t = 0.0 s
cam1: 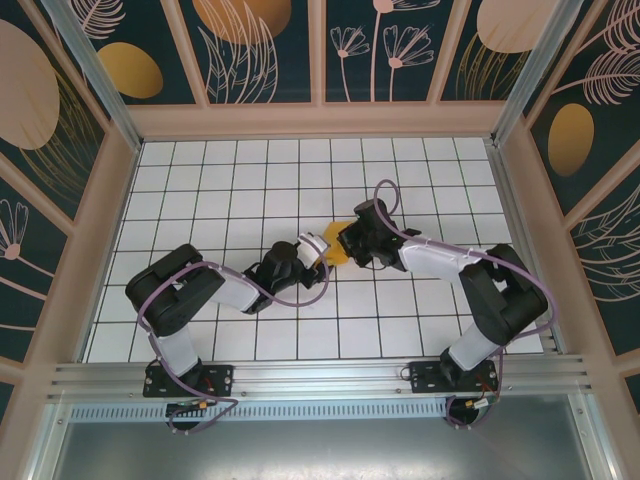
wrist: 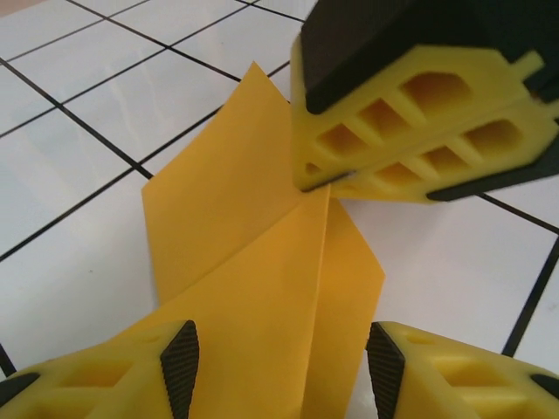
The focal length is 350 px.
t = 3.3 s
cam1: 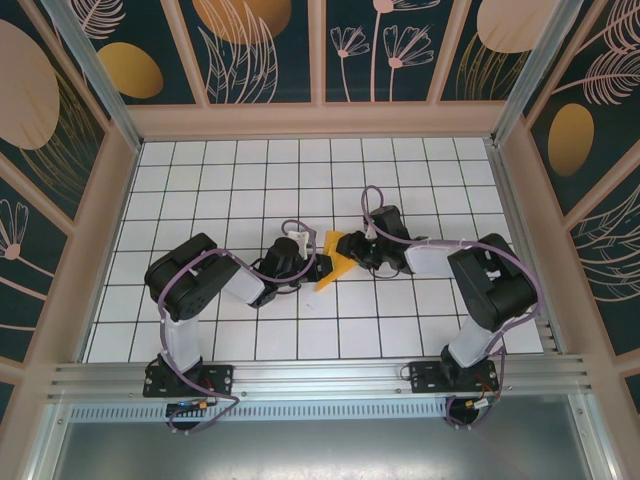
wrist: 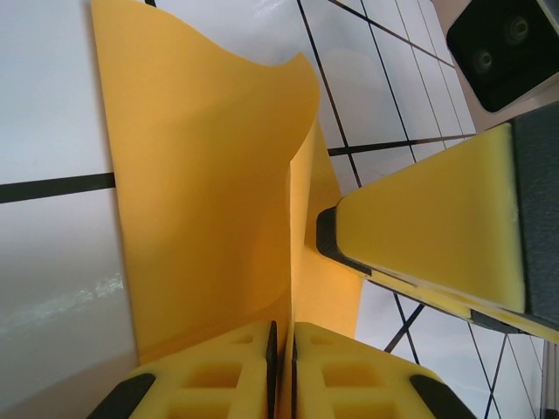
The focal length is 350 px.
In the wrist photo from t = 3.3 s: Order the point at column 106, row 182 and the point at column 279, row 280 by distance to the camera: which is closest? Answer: point at column 106, row 182
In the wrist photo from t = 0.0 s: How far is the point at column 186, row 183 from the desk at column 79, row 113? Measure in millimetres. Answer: 118
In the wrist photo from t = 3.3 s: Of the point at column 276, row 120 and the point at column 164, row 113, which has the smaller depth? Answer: point at column 164, row 113
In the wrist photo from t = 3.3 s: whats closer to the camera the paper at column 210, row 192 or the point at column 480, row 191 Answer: point at column 480, row 191
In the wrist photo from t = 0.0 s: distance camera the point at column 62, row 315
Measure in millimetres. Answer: 149
